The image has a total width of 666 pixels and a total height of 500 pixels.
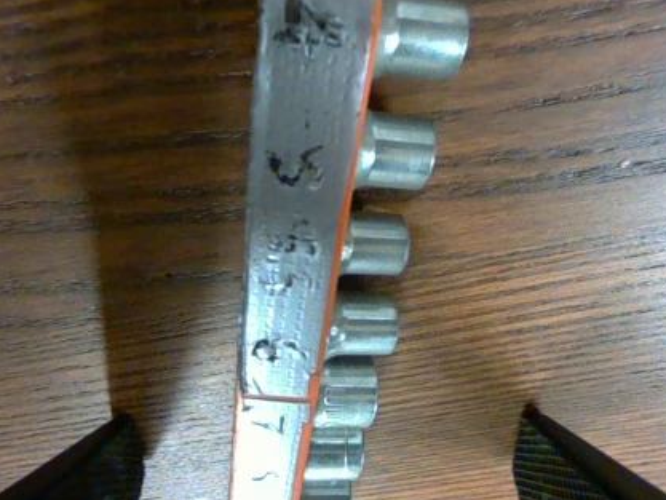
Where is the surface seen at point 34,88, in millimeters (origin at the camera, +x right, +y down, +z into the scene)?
(-37, -20, 65)

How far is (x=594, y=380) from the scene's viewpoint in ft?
0.29

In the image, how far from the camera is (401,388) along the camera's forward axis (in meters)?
0.09

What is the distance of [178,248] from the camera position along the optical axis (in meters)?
0.08

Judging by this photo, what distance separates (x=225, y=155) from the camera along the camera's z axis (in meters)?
0.07

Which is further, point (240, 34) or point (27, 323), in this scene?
point (27, 323)

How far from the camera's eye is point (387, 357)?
87 millimetres

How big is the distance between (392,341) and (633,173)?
4.0 centimetres

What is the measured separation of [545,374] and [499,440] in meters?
0.02

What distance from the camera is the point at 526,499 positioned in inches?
3.57

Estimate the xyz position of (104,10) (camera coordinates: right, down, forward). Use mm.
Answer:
(-27, -28, 61)

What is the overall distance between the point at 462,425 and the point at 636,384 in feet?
0.10

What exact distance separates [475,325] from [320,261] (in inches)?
1.38

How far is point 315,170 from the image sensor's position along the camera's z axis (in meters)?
0.06

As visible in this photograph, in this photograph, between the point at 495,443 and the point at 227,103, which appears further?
the point at 495,443

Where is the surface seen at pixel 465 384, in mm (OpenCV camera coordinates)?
(23, 23, 89)

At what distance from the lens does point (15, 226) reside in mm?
74

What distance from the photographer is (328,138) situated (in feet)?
0.18

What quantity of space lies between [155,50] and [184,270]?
1.22 inches

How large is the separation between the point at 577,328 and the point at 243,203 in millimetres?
57
